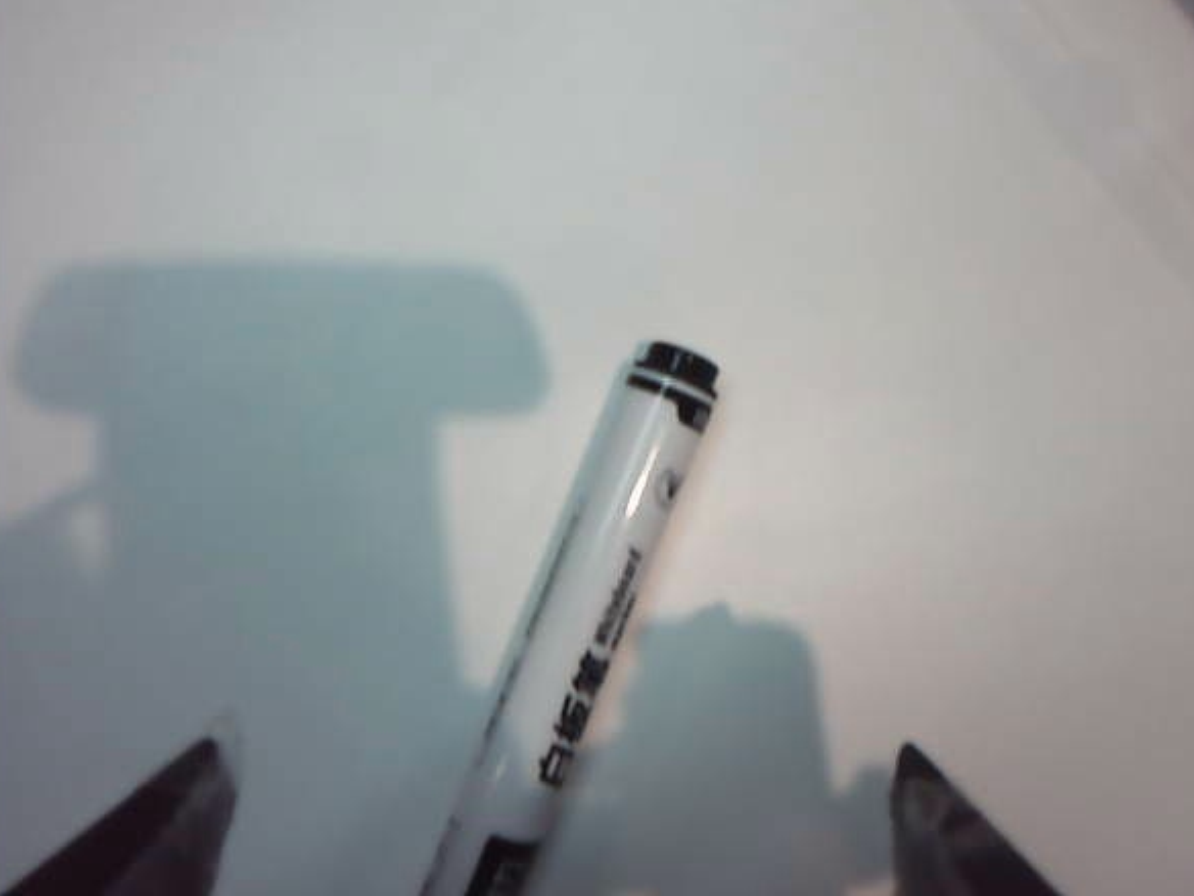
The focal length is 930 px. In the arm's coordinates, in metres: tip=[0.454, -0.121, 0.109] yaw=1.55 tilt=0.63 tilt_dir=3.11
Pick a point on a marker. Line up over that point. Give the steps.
Marker: at (589, 602)
Spot straight below the gripper: (579, 690)
Gap right in the picture ≈ 0.001 m
Gap up in the picture ≈ 0.014 m
Picture right, in the arm's axes = (cos(yaw), sin(yaw)) = (cos(1.55), sin(1.55)) = (0.021, 1.000)
Picture up, in the arm's axes = (-sin(yaw), cos(yaw)) = (-1.000, 0.021)
Move = gap right × picture right + gap up × picture up = 0.001 × (0.021, 1.000) + 0.014 × (-1.000, 0.021) = (-0.014, 0.001) m
New position = tip + move = (0.454, -0.121) + (-0.014, 0.001) = (0.440, -0.120) m
Length of the move = √((-0.014)² + 0.001²) = 0.014 m
Lined up already (within 0.02 m)? 0.014 < 0.02, so yes
